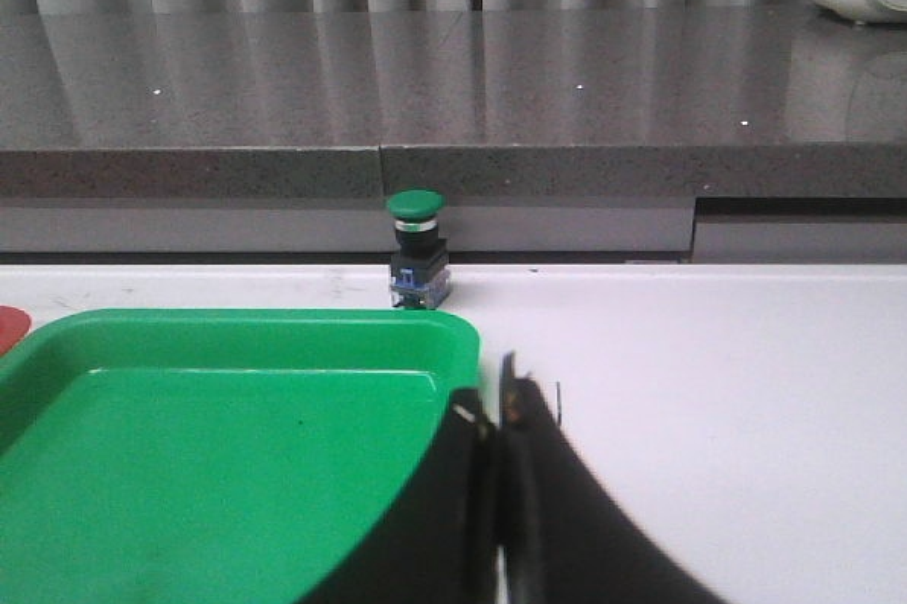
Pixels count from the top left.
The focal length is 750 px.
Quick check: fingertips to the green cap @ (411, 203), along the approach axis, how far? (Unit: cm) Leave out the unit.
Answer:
36
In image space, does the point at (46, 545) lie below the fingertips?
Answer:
yes
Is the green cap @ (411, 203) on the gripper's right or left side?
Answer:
left
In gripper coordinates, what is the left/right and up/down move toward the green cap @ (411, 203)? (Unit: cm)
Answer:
5 to the left; 8 down
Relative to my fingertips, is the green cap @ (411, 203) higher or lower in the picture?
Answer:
higher
